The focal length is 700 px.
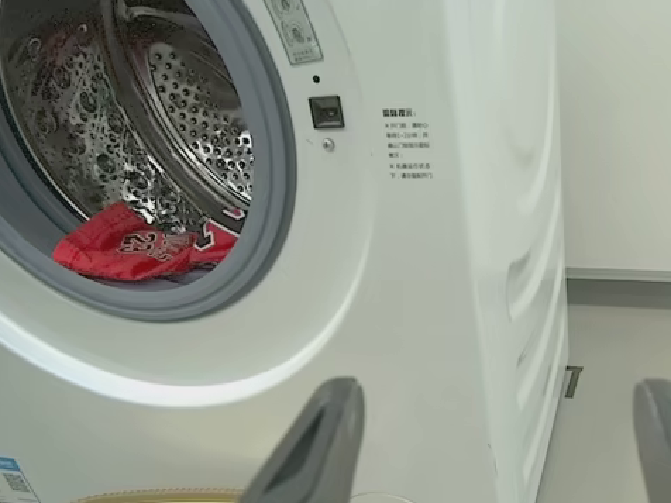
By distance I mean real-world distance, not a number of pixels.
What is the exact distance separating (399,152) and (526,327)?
10.50 inches

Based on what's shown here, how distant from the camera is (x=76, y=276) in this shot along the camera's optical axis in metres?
0.653

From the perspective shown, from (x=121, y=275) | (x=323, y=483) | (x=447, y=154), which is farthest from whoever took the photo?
(x=121, y=275)

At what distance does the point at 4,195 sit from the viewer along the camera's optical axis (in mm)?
669

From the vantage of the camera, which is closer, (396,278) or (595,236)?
(396,278)

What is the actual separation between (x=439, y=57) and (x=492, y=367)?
227 millimetres

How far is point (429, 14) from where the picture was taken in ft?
1.419

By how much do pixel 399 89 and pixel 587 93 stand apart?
0.629m

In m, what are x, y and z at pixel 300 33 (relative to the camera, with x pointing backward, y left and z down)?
(-0.485, 0.019, -0.137)

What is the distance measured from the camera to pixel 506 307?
0.574 meters

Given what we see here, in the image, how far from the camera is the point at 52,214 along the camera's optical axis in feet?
2.293

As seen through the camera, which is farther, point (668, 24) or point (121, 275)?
point (668, 24)

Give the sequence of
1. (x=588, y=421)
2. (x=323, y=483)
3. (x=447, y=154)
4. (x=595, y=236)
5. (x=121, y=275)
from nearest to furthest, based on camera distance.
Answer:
1. (x=323, y=483)
2. (x=447, y=154)
3. (x=121, y=275)
4. (x=588, y=421)
5. (x=595, y=236)

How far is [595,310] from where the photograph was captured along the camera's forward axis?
44.28 inches

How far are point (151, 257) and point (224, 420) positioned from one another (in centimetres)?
16.8

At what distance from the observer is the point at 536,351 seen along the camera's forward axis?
714mm

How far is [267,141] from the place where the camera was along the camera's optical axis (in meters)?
0.516

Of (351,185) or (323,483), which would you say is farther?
(351,185)

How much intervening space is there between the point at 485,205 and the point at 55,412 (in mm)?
463

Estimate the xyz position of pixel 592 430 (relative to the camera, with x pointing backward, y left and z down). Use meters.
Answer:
(-0.822, -0.325, 0.224)

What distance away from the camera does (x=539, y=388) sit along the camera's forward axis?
73.1 centimetres

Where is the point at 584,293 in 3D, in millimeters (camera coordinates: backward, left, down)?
(-1194, -442, 68)

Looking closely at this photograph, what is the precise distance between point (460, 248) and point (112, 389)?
0.369 m
